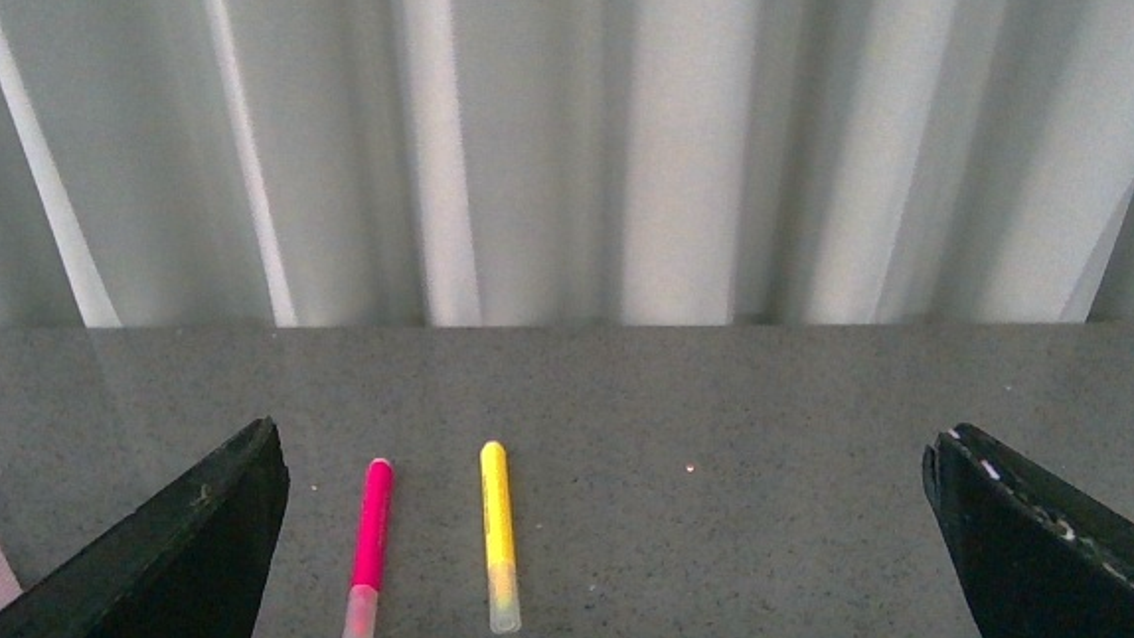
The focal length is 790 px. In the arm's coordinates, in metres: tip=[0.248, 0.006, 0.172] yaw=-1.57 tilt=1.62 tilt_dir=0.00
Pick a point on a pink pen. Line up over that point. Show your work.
Pink pen: at (370, 556)
Going straight down, the gripper lands: below the image
Gap right in the image ≈ -0.104 m
Gap up in the image ≈ 0.234 m
Image right, in the arm's axes = (cos(yaw), sin(yaw)) = (cos(-1.57), sin(-1.57)) = (0.001, -1.000)
Image up, in the arm's axes = (-sin(yaw), cos(yaw)) = (1.000, 0.001)
Move = gap right * image right + gap up * image up = -0.104 * (0.001, -1.000) + 0.234 * (1.000, 0.001) = (0.234, 0.104) m
Goal = tip + move = (0.248, 0.006) + (0.234, 0.104) = (0.482, 0.110) m
Distance to move = sqrt(0.234^2 + 0.104^2) = 0.256 m
Lined up before the move (within 0.02 m)? 0.256 >= 0.02, so no
